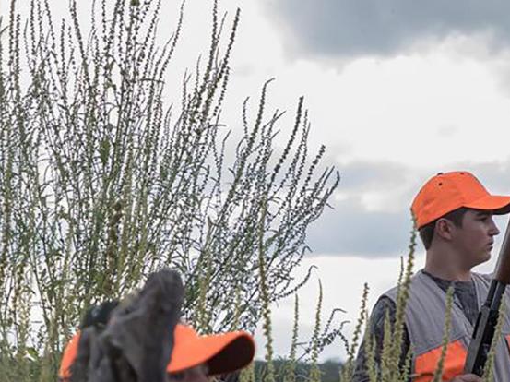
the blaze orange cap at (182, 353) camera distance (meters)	2.64
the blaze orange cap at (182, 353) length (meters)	0.28
